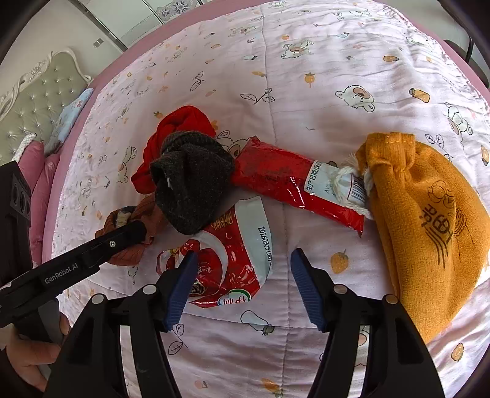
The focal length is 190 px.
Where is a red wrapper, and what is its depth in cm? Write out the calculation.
Position in the image: (281, 174)
Opposite edges: (294, 206), (312, 160)
Size in the image = √((312 − 294)² + (206 − 160)²) = 49 px
Real size ≈ 3.2 cm
Distance = focal length × real size ÷ size in the image = 190 × 3.2 ÷ 49 = 12.4 cm
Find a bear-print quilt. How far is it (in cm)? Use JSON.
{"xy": [308, 76], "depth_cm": 15.8}
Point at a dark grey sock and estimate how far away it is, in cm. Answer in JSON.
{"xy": [198, 169], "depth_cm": 12.2}
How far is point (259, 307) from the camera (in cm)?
11.9
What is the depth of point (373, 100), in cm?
12.3
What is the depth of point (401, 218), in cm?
6.7
